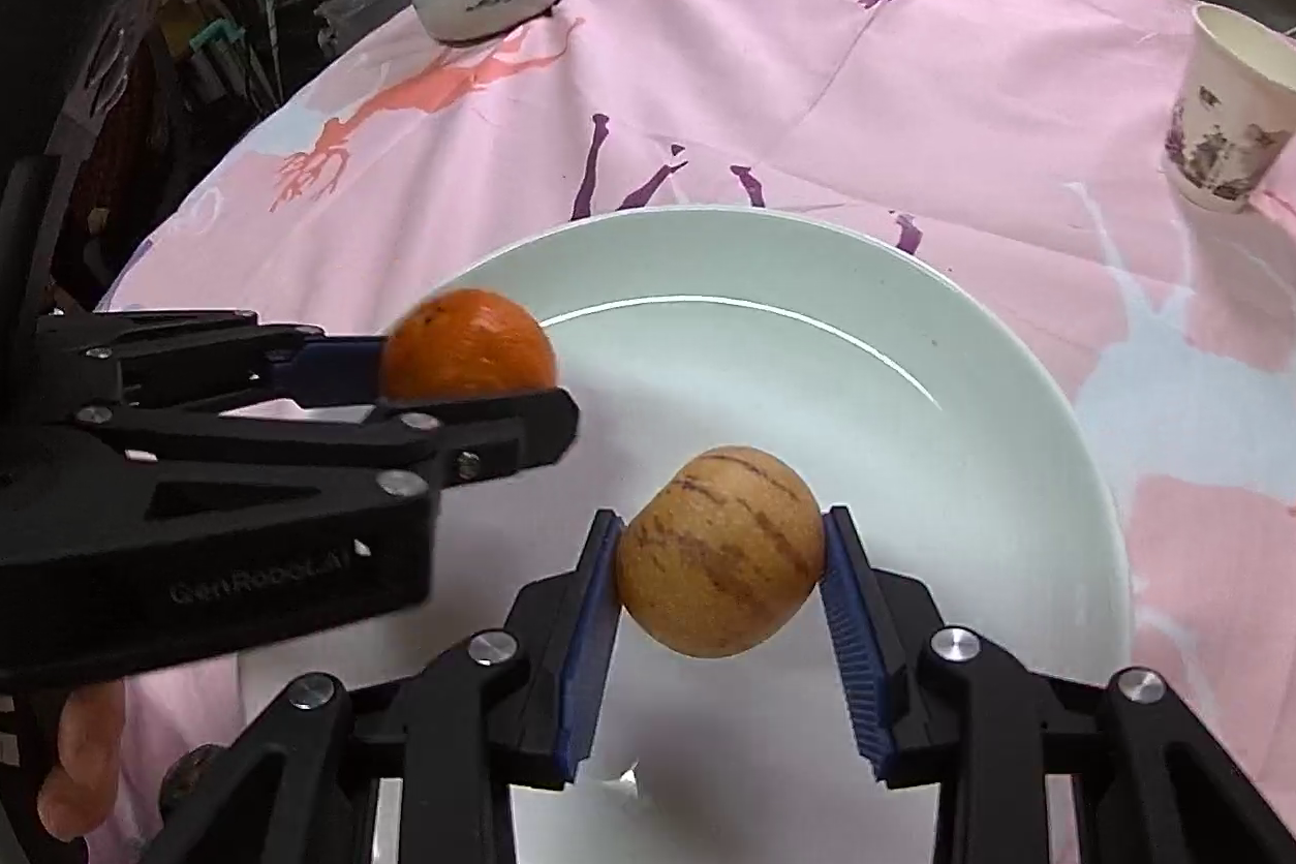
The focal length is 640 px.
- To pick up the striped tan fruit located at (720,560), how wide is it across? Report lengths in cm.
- About 3.8 cm.
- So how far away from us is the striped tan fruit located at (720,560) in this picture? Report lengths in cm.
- Approximately 9.8 cm.
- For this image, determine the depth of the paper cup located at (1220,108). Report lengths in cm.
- That's 19.4 cm.
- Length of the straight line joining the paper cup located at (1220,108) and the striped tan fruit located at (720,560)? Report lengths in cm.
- Straight line: 27.2 cm.
